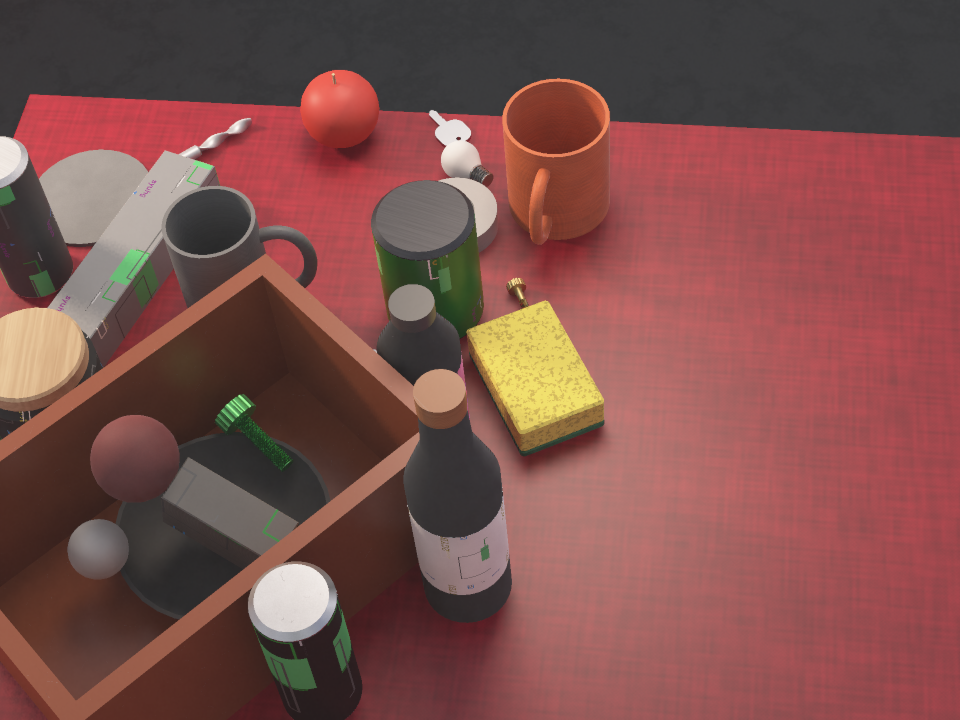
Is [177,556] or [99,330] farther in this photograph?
[99,330]

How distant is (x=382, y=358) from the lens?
1.112 m

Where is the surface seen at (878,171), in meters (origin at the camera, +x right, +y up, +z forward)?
(0.315, 0.149, 1.335)

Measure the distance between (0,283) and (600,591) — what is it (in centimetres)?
54.1

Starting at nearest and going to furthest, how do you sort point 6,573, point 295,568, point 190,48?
point 295,568
point 6,573
point 190,48

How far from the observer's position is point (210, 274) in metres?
1.200

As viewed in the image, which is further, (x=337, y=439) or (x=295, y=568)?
(x=337, y=439)

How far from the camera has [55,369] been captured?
114.9 centimetres

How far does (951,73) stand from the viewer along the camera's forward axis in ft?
8.473

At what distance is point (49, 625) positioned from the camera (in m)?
1.145

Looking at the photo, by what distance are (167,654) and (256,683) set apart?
115 millimetres

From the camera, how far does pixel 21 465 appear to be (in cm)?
110.2

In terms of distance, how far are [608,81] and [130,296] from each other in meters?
1.473

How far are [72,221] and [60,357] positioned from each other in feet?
0.759

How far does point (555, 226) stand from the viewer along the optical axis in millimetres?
1303

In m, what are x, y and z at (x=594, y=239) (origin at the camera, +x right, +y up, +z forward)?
(0.089, 0.094, 1.314)

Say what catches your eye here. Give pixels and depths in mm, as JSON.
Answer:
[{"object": "bottle", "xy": [456, 505], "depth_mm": 1011}, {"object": "box", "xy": [222, 515], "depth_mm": 1088}]

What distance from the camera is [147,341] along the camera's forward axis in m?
1.133
